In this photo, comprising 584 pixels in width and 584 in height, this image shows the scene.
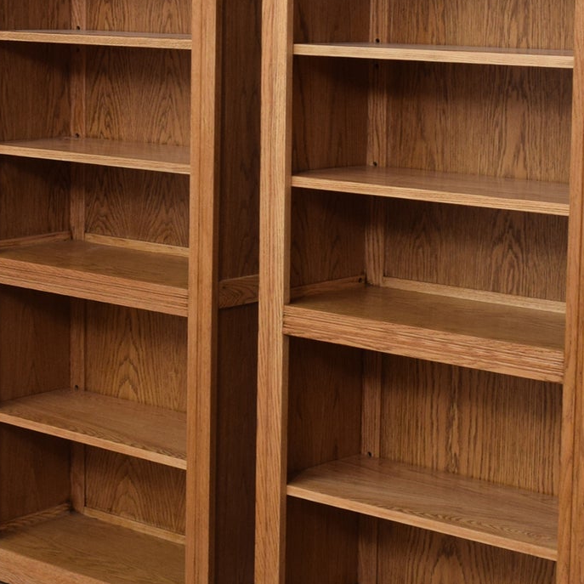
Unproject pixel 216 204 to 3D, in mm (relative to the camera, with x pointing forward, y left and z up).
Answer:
(3533, 183, 212)

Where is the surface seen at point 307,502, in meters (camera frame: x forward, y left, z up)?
(3.66, -0.04, -0.52)

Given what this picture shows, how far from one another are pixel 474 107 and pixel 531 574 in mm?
1141

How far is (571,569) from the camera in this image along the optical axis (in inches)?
120

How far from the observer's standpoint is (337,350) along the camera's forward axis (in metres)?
3.68

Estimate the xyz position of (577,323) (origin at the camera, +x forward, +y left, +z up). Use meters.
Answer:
(2.96, -0.58, -0.06)

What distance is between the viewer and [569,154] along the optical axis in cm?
334

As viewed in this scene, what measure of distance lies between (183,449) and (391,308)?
75 cm

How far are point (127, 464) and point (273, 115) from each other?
1411 millimetres

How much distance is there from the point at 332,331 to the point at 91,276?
31.4 inches

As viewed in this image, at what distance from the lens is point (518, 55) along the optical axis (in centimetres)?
298

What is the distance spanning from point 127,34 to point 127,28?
0.84ft

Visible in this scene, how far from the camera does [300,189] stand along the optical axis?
3507 mm

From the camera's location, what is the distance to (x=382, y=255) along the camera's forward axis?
371 centimetres

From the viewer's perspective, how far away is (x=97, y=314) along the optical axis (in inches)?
171

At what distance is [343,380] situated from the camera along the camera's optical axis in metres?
3.72

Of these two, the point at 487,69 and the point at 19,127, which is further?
the point at 19,127

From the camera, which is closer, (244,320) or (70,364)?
(244,320)

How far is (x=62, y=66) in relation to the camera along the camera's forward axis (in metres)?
4.23

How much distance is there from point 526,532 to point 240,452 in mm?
853
